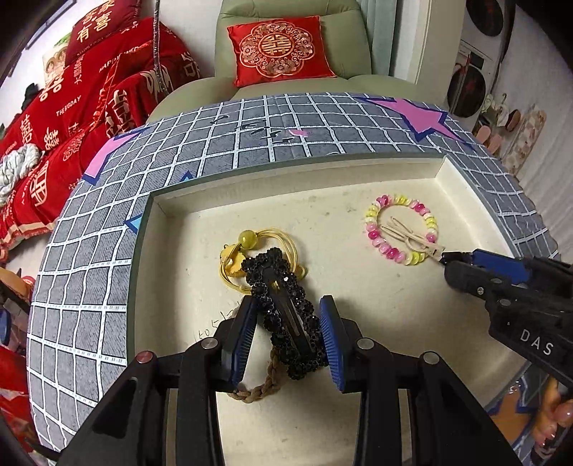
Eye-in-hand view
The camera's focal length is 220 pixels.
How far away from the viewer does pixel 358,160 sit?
17.1cm

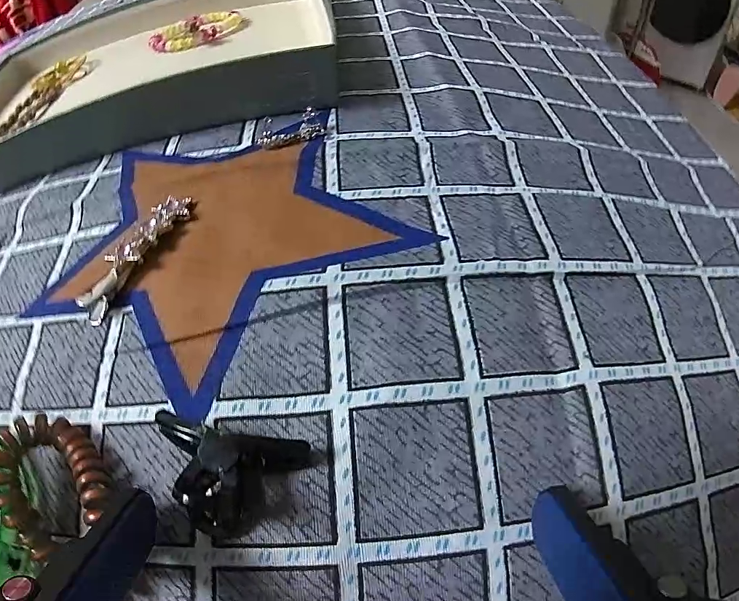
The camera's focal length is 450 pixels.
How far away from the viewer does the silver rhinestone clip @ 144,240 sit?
15.4cm

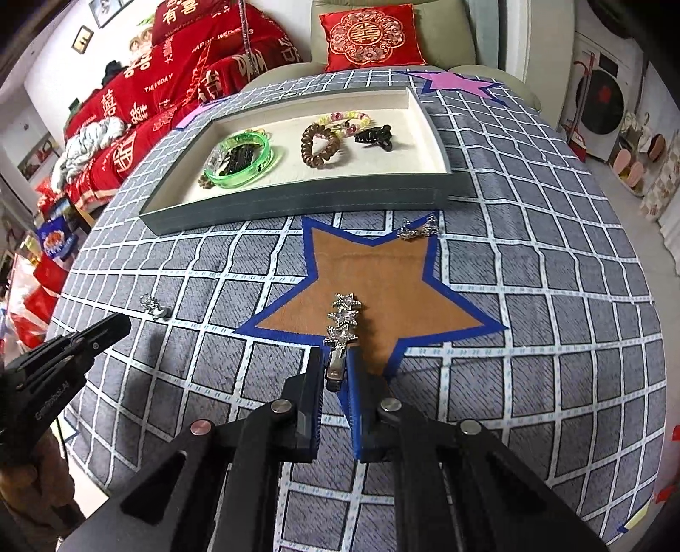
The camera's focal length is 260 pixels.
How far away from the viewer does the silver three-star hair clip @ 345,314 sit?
14.7cm

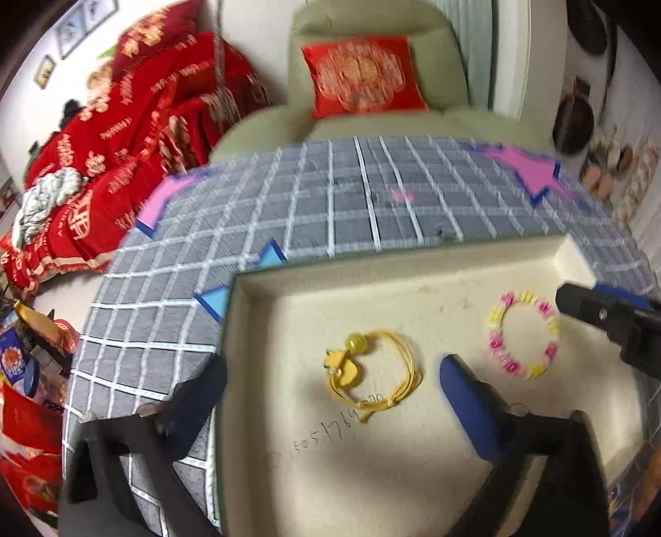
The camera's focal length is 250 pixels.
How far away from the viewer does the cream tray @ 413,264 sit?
17.0cm

